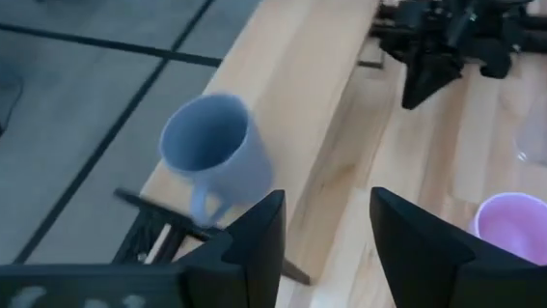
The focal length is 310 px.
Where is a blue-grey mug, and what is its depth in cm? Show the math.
Position in the image: (211, 145)
Edge pixels: (190, 103), (240, 204)
Apparent span = √((240 − 190)² + (204 − 103)²) = 113 px
Real span ≈ 11.1 cm
Distance from the camera = focal length × real span / apparent span = 310 × 11.1 / 113 = 30.5 cm
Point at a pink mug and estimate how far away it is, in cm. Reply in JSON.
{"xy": [518, 223], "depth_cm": 36.9}
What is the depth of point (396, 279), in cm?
8.4
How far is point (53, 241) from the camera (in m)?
1.595
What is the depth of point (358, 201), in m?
0.471
